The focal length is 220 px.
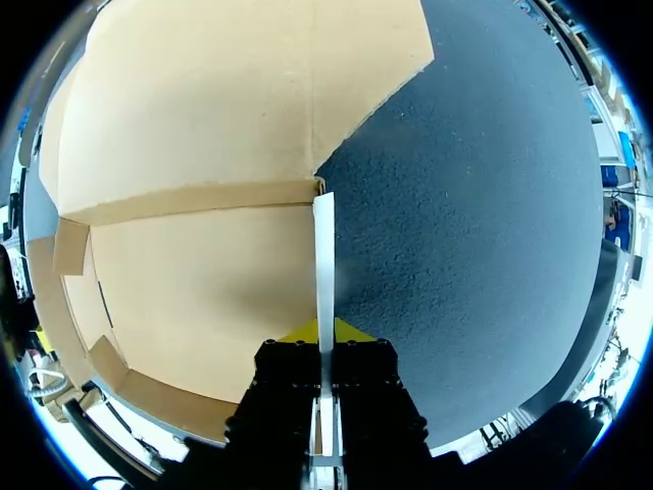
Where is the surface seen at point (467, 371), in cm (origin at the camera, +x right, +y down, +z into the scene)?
(11.1, 10.0, 12.3)

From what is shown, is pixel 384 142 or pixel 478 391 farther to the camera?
pixel 478 391

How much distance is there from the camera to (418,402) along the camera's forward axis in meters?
0.126

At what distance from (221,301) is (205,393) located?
0.088m

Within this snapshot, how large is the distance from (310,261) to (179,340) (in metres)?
0.104

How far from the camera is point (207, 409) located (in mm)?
101

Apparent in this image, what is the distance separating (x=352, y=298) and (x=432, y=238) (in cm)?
5.2

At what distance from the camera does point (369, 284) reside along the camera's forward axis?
4.20 inches

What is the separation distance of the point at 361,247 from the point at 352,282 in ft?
0.059

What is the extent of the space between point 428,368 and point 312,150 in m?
0.152

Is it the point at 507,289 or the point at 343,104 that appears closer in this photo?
the point at 343,104

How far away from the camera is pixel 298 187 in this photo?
97 millimetres

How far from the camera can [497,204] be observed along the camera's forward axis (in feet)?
0.333

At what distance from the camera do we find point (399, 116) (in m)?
0.092

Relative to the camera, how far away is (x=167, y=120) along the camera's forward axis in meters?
0.084

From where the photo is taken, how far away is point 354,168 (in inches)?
3.81

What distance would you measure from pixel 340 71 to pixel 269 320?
134 millimetres

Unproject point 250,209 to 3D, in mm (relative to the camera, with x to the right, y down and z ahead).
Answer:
(-37, -17, 96)

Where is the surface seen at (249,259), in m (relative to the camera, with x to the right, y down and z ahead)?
(-0.037, 0.007, 0.097)

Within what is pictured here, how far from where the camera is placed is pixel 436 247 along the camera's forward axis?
0.104 meters

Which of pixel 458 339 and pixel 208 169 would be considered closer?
pixel 208 169
